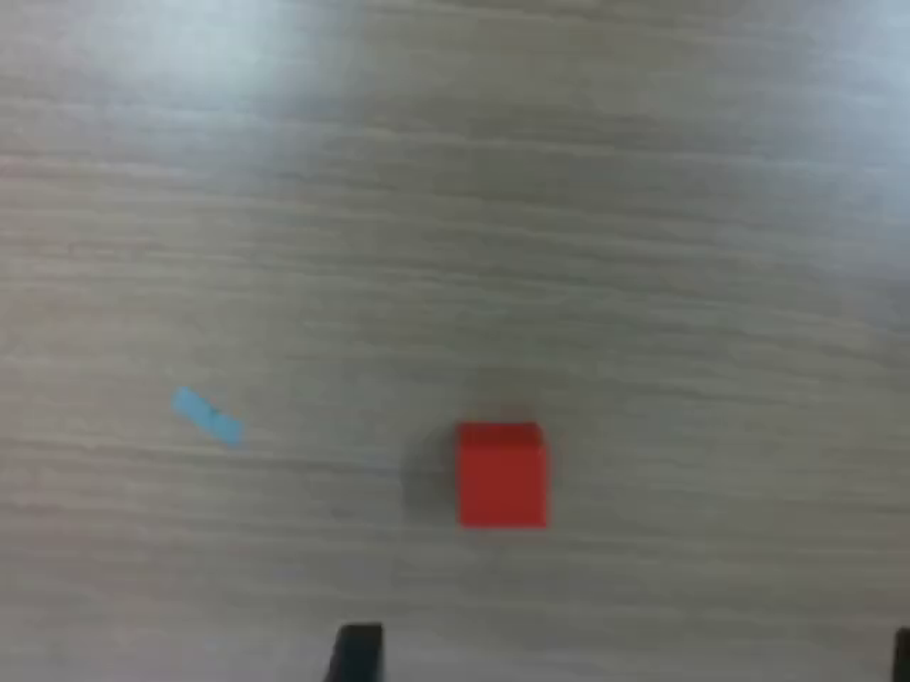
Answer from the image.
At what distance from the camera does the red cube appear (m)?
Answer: about 0.250 m
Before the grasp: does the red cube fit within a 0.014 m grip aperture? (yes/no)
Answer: no
